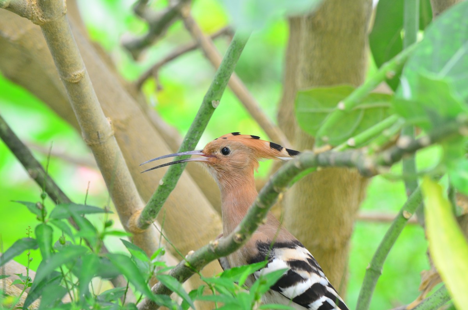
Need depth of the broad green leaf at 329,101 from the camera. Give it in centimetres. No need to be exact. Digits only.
62
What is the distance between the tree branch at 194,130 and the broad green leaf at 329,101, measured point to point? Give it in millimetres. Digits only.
151
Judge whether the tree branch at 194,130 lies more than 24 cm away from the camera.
yes
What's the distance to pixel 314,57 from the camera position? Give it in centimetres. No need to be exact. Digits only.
74
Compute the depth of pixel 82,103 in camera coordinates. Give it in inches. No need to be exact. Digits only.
21
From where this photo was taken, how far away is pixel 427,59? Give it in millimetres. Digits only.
392
